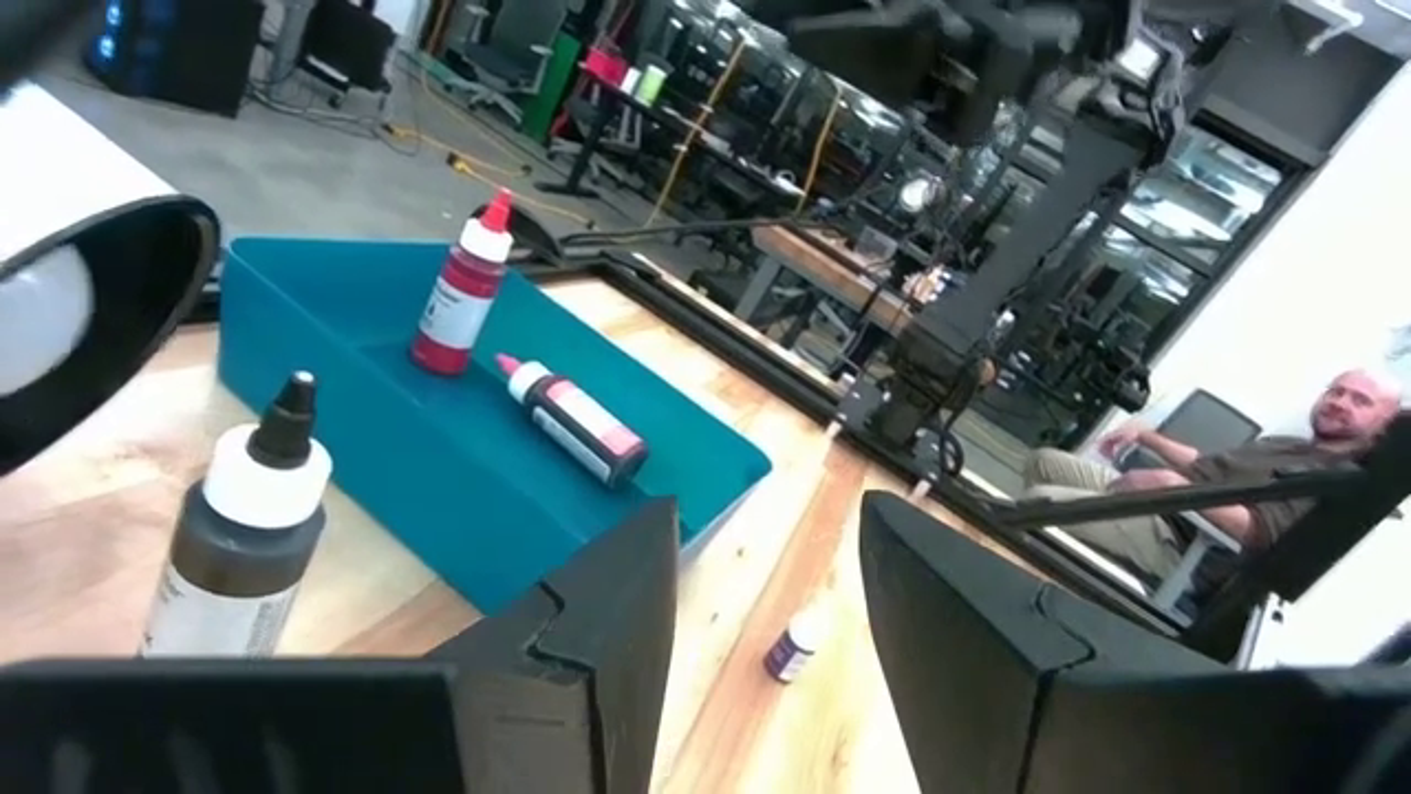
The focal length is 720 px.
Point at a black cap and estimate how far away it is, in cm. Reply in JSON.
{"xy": [276, 448], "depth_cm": 17.9}
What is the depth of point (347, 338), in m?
0.42
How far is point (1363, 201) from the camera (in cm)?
337.7
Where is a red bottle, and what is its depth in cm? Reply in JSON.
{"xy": [472, 274], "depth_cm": 42.3}
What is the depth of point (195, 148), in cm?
252.2
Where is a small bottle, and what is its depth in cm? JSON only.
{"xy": [252, 510], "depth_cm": 17.9}
